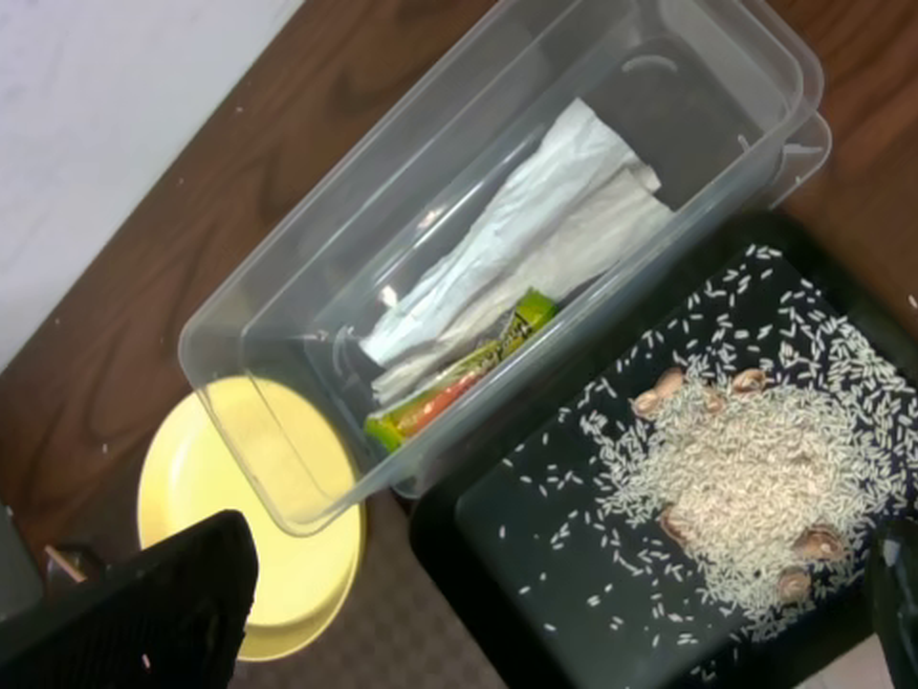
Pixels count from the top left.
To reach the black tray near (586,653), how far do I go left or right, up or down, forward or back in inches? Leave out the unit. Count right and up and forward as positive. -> (0.7, -9.4, 7.0)
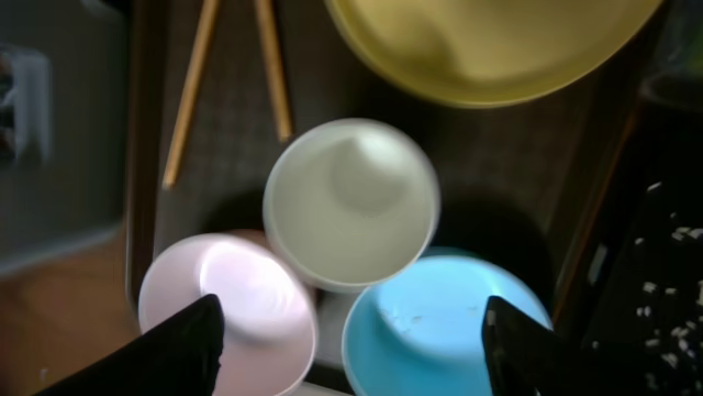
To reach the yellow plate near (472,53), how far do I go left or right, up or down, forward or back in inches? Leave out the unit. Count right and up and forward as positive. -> (2.9, 2.4, 6.2)
